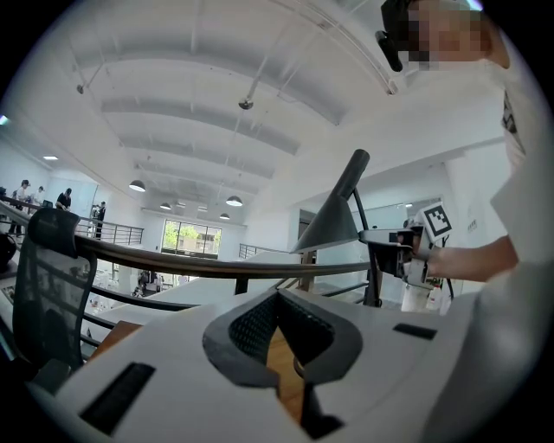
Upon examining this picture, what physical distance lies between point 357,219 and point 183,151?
235.39 inches

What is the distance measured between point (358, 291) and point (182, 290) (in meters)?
4.282

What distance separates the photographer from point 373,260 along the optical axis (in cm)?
25.7

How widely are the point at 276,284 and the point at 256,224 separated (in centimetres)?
368.9

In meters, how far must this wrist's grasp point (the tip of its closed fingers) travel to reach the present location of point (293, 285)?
2.827

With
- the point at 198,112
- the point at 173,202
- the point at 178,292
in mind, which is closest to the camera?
the point at 178,292

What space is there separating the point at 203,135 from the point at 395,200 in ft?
17.458

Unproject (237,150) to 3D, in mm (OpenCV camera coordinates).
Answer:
(-1203, -2206, 3641)

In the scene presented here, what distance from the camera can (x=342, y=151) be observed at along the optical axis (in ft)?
6.678

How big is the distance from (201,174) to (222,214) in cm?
228.6

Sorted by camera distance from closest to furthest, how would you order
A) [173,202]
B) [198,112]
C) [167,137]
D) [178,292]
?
[178,292] → [198,112] → [167,137] → [173,202]

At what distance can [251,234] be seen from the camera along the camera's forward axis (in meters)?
5.849

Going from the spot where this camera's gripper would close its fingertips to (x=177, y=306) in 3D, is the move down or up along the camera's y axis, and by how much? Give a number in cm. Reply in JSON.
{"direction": "down", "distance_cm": 33.4}

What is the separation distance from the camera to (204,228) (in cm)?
658.2

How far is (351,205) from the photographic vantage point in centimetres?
343.6

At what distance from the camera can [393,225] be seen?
2686 millimetres

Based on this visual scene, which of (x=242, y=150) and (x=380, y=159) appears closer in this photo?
(x=380, y=159)

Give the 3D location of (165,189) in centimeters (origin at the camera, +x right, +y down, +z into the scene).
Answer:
(-577.9, -170.1, 550.9)

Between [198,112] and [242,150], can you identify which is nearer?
[198,112]

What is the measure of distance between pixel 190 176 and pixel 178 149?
1442 mm

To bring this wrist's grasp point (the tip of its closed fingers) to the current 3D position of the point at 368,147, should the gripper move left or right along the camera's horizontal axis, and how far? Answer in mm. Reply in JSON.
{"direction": "right", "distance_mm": 1381}

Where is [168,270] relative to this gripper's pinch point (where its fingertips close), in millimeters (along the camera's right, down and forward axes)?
(-463, 149, 329)

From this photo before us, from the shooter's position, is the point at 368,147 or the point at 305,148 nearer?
the point at 368,147

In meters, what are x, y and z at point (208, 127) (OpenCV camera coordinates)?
(-1.782, -2.474, 2.730)

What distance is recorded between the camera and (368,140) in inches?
62.16

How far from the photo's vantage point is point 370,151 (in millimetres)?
1557

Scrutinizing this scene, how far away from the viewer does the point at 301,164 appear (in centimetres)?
312.3
